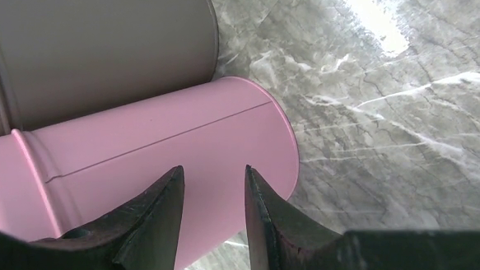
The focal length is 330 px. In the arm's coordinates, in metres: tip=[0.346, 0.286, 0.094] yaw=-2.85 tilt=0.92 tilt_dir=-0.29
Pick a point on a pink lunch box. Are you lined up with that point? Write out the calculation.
Pink lunch box: at (39, 183)
Where the gripper would land, going straight down: (311, 129)
Gap right in the image ≈ -0.026 m
Gap up in the image ≈ 0.010 m (measured parallel to the ground, though from here the point appears below the landing spot)
Image right, in the arm's axes = (cos(yaw), sin(yaw)) = (cos(-2.85), sin(-2.85)) = (-0.958, -0.287)
Image up, in the arm's axes = (-sin(yaw), cos(yaw)) = (0.287, -0.958)
Move = gap right * image right + gap up * image up = -0.026 * (-0.958, -0.287) + 0.010 * (0.287, -0.958) = (0.028, -0.002) m
New position = tip + move = (0.346, 0.286) + (0.028, -0.002) = (0.374, 0.284) m
Distance to move = sqrt(0.028^2 + (-0.002)^2) = 0.028 m
Lined up (within 0.02 m)? 0.028 >= 0.02, so no
